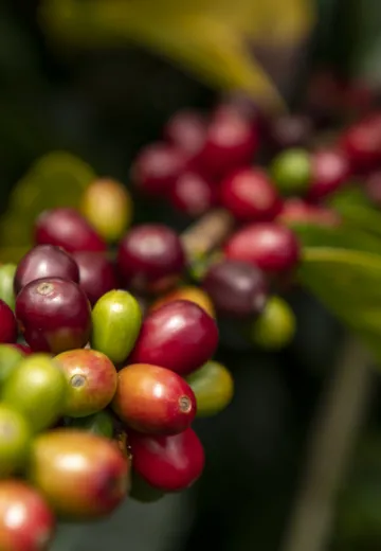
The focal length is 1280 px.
Question: Tell me the distance from the viewpoint to the green coffee cherry located at column 115, row 324. I need it in centimeters. Answer in a sentence.
Answer: The green coffee cherry located at column 115, row 324 sits about 23.6 centimeters away.

Question: Tell me the distance from the camera to the surface at column 295, row 264. I need it in centimeters. Tell me briefly.
Answer: Around 29.9 centimeters.

Question: distance camera the surface at column 176, row 469
I need it in centimeters. Answer in a sentence.
Answer: I'd estimate 23.3 centimeters.

Question: Tell me the distance from the viewpoint to the surface at column 310, row 172. I need it in centimeters. Tell me briefly.
Answer: Approximately 34.6 centimeters.

Question: I want to know how far the surface at column 251, row 188 is from the camera. I need it in centimeters. Answer in a sentence.
Answer: I'd say 33.2 centimeters.

Question: Kindly provide the distance between the surface at column 310, row 172 and the green coffee cherry located at column 115, row 324. I need it in centimeters. Tell me briefly.
Answer: Straight line: 12.5 centimeters.

